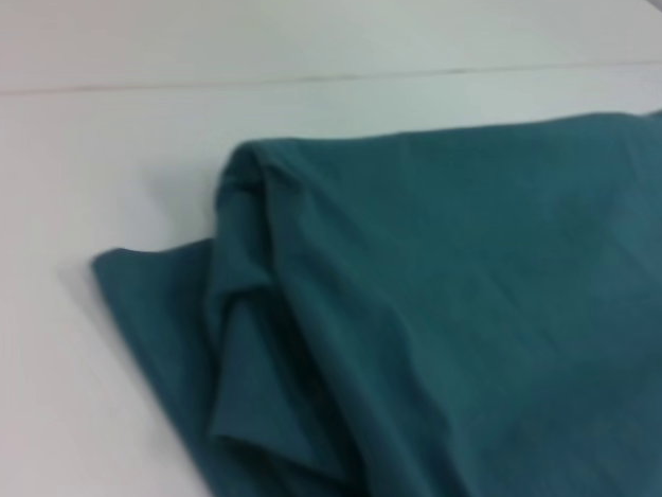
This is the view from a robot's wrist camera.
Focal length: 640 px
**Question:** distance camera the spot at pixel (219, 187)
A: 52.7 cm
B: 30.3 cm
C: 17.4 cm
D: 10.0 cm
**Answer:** B

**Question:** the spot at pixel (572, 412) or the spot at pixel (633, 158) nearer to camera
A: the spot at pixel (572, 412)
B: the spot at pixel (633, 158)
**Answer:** A

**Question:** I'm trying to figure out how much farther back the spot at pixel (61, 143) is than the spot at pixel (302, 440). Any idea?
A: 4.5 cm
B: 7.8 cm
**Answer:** B

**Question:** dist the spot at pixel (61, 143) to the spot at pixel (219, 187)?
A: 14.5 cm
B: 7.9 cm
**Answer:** B

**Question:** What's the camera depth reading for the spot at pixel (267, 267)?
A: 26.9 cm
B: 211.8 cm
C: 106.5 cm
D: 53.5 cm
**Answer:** A

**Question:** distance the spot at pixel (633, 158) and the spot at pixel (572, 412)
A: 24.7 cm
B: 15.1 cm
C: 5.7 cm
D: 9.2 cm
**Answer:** A

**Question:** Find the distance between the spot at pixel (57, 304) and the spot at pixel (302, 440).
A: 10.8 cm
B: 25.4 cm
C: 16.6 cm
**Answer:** A

